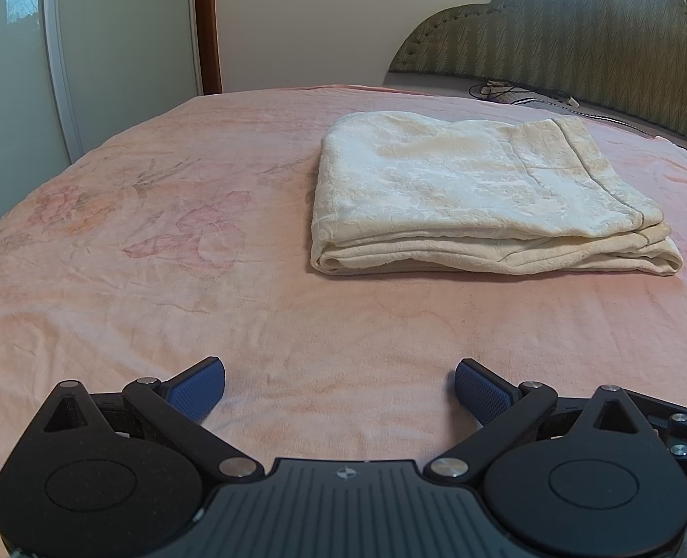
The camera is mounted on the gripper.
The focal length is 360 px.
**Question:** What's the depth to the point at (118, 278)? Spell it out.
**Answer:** Twenty centimetres.

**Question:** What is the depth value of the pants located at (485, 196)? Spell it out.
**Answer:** Twenty-three centimetres.

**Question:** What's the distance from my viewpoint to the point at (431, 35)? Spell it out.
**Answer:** One hundred thirteen centimetres.

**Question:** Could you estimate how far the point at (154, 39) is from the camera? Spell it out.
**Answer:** Ninety-two centimetres.

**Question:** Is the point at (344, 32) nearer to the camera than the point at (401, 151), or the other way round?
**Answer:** The point at (401, 151).

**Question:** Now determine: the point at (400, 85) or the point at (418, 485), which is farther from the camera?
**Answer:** The point at (400, 85).

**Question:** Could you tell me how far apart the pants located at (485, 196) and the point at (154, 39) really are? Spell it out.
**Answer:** One hundred twenty-nine centimetres.

